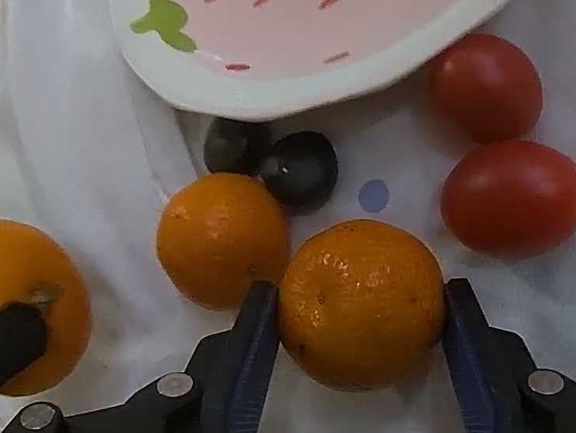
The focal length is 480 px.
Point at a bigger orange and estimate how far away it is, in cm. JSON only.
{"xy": [364, 288], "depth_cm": 10.3}
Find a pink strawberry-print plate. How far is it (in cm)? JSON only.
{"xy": [251, 5], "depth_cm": 18.3}
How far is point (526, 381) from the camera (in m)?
0.078
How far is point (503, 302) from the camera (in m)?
0.124
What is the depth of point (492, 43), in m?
0.120
